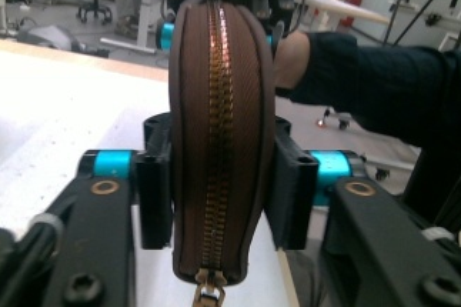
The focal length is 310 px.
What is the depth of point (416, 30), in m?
2.54
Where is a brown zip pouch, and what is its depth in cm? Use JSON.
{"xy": [221, 60], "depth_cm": 8.5}
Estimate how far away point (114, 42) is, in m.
2.78
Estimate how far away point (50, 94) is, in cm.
41.2
